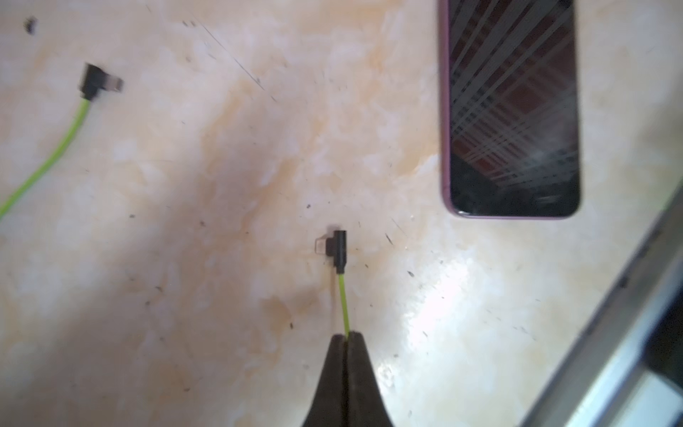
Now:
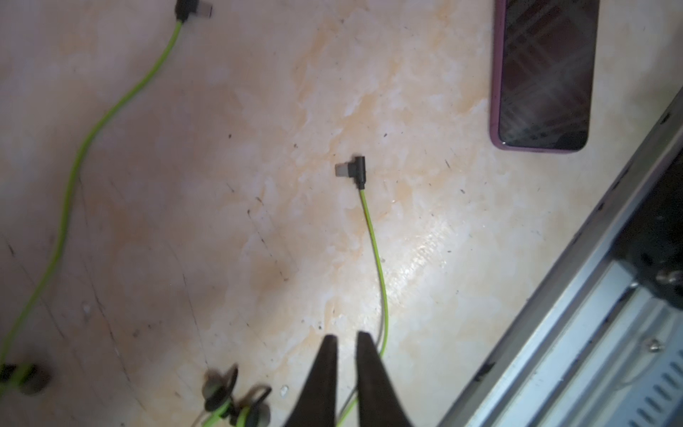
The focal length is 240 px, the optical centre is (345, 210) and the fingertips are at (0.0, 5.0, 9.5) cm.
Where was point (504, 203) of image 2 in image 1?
[471, 288]
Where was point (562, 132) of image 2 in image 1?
[544, 190]
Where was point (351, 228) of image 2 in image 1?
[267, 324]
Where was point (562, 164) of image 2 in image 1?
[550, 233]
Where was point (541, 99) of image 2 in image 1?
[507, 151]
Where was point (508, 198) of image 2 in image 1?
[475, 282]
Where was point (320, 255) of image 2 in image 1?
[229, 359]
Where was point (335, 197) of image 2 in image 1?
[248, 284]
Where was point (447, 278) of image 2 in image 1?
[395, 393]
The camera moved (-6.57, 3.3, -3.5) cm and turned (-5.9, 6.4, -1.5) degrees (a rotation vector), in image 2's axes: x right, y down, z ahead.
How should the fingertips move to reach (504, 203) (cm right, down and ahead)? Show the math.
Same point in image 1: (471, 288)
Lens distortion: small
Without the rotation = (471, 288) rotated by (5.9, -6.4, 1.5) degrees = (434, 261)
Disparity in x = 434 - 504 = -70 px
Pixels from centre = 434 - 345 = 89 px
Depth = (focal length * move right - pixels from centre * move ahead) / disparity = (240 * (-6.57) - 89 * (-3.5)) / (-70) = (-1576.8 - (-311.5)) / (-70) = -1265.3 / (-70) = 18.1 cm
Right of the camera = (x - centre x) * depth / focal length = (504 - 345) * 18.1 / 240 = 12.0 cm
Down from the camera = (y - centre y) * depth / focal length = (203 - 210) * 18.1 / 240 = -0.5 cm
From the fingertips = (right, down, depth) - fingertips = (12.0, -0.5, 18.1) - (0.0, 5.0, 9.5) = (12.0, -5.5, 8.6) cm
Between the fingers? no
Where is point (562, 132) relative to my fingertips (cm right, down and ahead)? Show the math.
Same point in image 1: (544, 190)
Lens distortion: small
Without the rotation = (544, 190) rotated by (5.9, -6.4, 1.5) degrees = (505, 172)
Disparity in x = 505 - 562 = -57 px
Pixels from centre = 505 - 345 = 160 px
Depth = (focal length * move right - pixels from centre * move ahead) / disparity = (240 * (-6.57) - 160 * (-3.5)) / (-57) = (-1576.8 - (-560)) / (-57) = -1016.8 / (-57) = 17.8 cm
Right of the camera: about 16.1 cm
Down from the camera: about -5.5 cm
From the fingertips = (right, down, depth) - fingertips = (16.1, -5.5, 17.8) - (0.0, 5.0, 9.5) = (16.1, -10.5, 8.3) cm
Between the fingers? no
